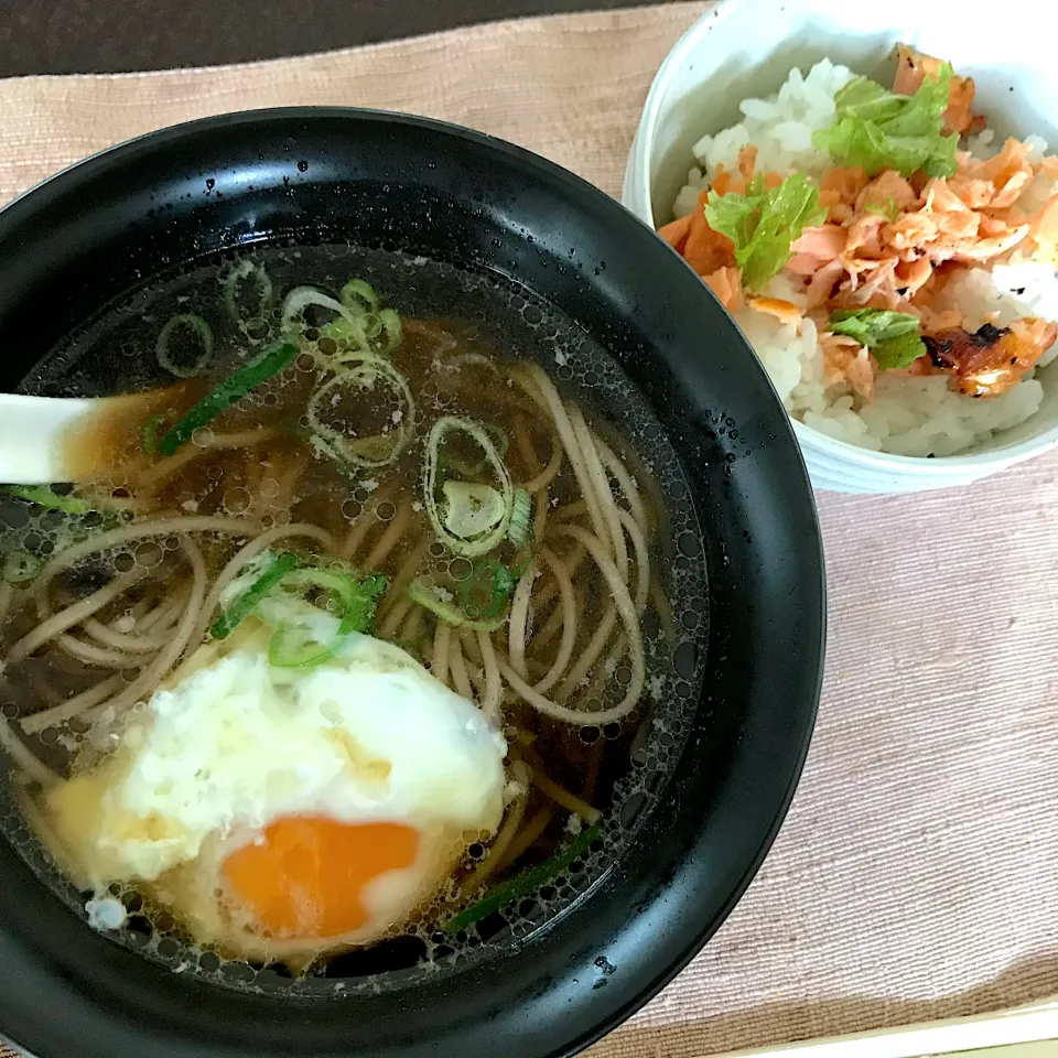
### How far is the poached egg at column 287, row 796 to the point at column 67, row 61?
0.213 meters

### distance camera the orange egg yolk
0.301 meters

### Check whether the distance from the camera to the sliced green onion at column 524, row 883 exceeds 0.18 meters.
yes

### Depth estimate for the point at column 358, row 816, please.
0.304 meters

### Say the depth of the poached egg.
0.301 meters

### Give me the range from the camera to the point at column 67, row 61.
0.394 meters

